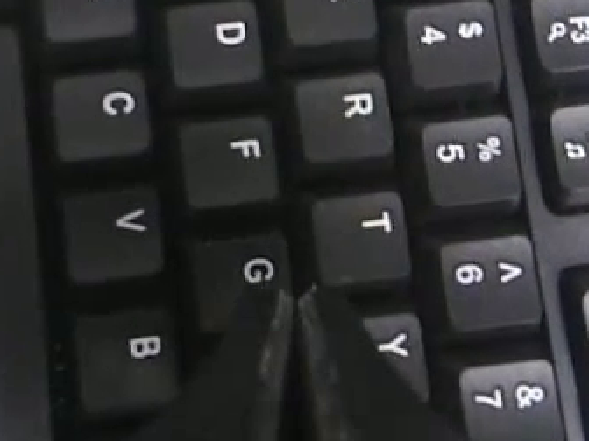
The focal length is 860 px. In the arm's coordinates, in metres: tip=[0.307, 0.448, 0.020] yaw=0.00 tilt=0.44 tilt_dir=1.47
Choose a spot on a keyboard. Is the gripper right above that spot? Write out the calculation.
Keyboard: pixel (234, 34)
Where the gripper would land: (287, 382)
Error right in the picture ≈ -0.009 m
Error up in the picture ≈ 0.054 m
Picture right, in the arm's axes = (cos(yaw), sin(yaw)) = (cos(0.00), sin(0.00)) = (1.000, 0.000)
Picture up, in the arm's axes = (-sin(yaw), cos(yaw)) = (0.000, 1.000)
Move = error right × picture right + error up × picture up = -0.009 × (1.000, 0.000) + 0.054 × (0.000, 1.000) = (-0.009, 0.054) m
Goal = tip + move = (0.307, 0.448) + (-0.009, 0.054) = (0.298, 0.502) m
Length of the move = √((-0.009)² + 0.054²) = 0.055 m
Lined up (within 0.02 m)? 0.055 ≥ 0.02, so no
